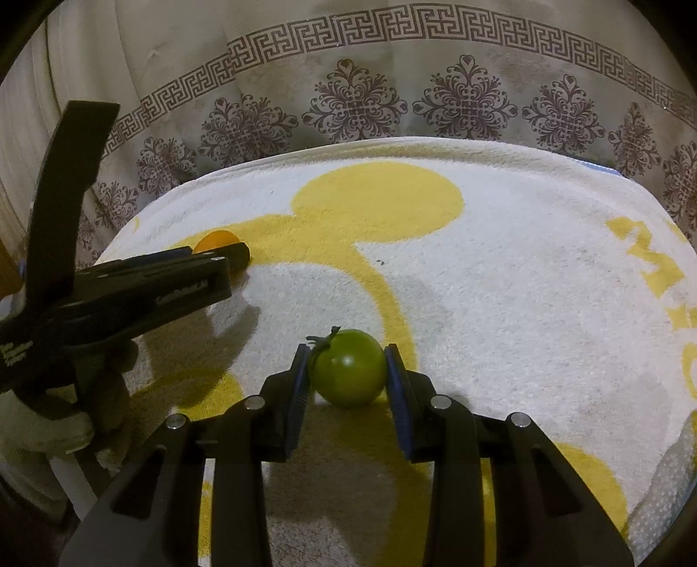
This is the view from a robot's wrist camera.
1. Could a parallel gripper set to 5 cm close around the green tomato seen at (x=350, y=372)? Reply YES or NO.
YES
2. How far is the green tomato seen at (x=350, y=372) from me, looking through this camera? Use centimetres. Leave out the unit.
10
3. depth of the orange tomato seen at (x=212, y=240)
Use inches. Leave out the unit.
7
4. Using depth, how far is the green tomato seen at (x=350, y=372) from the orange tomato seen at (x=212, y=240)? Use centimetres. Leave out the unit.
14
